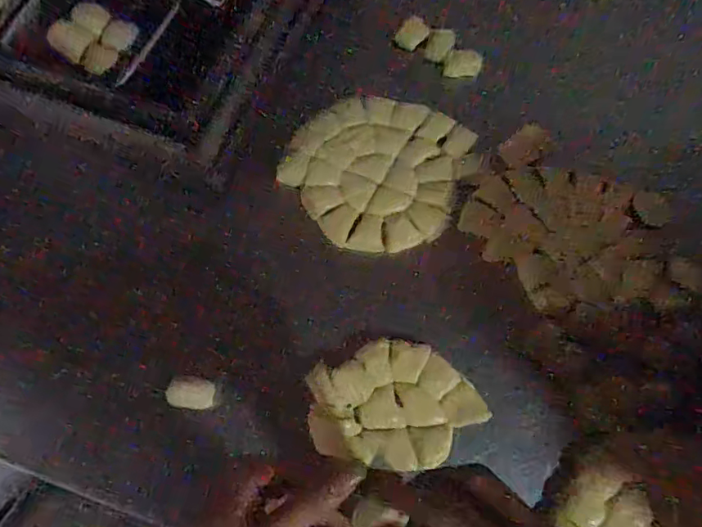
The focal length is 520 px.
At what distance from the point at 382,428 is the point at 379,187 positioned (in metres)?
0.242

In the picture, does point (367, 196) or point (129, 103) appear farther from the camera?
point (367, 196)

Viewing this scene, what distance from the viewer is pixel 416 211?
1.769 ft

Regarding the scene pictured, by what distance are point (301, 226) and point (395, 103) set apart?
17.7 cm

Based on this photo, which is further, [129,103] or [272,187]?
[272,187]

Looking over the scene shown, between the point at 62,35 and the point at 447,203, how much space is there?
0.387m

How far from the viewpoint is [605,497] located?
0.463 metres

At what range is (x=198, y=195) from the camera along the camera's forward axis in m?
0.481

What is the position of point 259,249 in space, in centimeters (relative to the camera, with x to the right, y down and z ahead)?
(-8.9, -1.3, 50.2)

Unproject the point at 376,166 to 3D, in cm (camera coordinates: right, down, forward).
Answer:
(2.8, -10.3, 55.1)

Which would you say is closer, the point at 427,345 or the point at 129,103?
the point at 129,103

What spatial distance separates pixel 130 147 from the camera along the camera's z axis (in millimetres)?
441

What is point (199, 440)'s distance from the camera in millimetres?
454

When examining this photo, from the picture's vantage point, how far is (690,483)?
0.455 meters

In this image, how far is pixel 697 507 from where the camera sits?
451 mm

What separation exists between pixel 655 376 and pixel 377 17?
1.569 ft

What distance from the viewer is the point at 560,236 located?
54.4 cm

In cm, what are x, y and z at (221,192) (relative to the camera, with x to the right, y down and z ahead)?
(-12.4, -6.8, 49.5)

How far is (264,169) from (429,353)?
243 mm

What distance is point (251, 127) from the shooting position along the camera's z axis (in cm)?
51.7

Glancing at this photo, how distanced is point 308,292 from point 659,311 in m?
0.335
